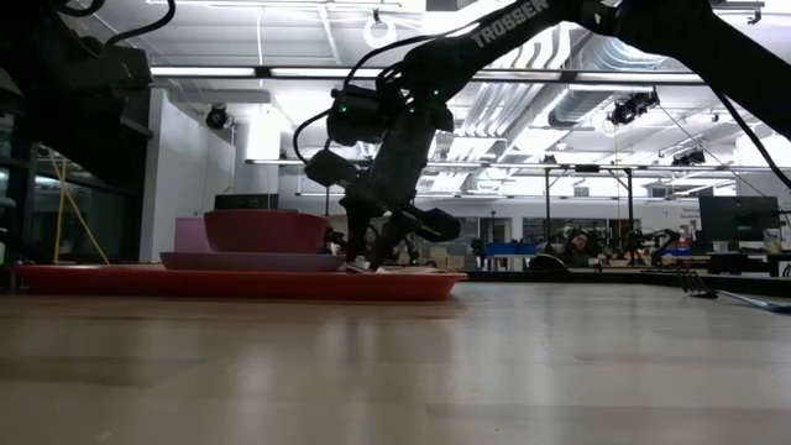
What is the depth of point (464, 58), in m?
0.465
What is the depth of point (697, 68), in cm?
43.0
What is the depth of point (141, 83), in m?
0.435
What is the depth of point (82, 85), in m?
0.318
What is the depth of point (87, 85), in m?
0.320
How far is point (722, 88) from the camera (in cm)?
42.4
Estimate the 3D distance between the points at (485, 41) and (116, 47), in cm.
38.6
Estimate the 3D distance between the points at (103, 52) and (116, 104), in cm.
5.4
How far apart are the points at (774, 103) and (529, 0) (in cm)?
26.2
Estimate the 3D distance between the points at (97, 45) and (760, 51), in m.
0.641
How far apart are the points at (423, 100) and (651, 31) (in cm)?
25.6
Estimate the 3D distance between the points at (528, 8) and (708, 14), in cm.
17.5
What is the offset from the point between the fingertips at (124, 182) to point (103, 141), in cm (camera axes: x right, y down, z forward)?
0.8, -3.4, -4.0
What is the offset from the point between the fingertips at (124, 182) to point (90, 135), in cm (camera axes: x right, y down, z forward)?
0.3, -3.8, -4.9
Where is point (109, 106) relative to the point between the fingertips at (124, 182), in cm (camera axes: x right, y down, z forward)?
1.6, -6.5, -4.4
